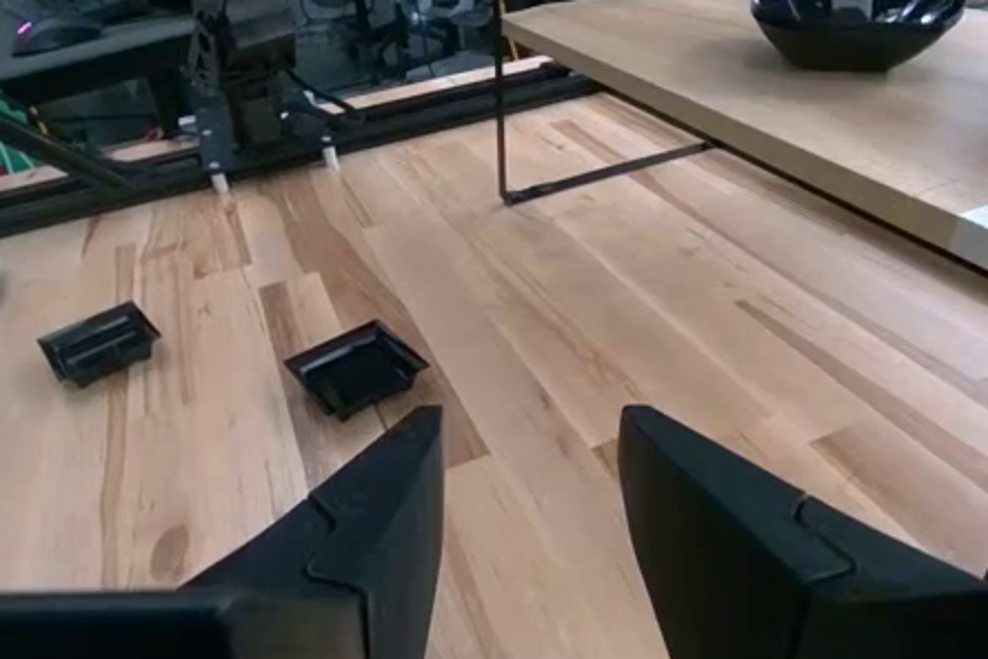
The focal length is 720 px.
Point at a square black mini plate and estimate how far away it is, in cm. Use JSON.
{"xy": [358, 367], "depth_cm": 40.4}
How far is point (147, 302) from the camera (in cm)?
51.3
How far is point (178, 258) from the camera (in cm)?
56.7
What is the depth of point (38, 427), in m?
0.408
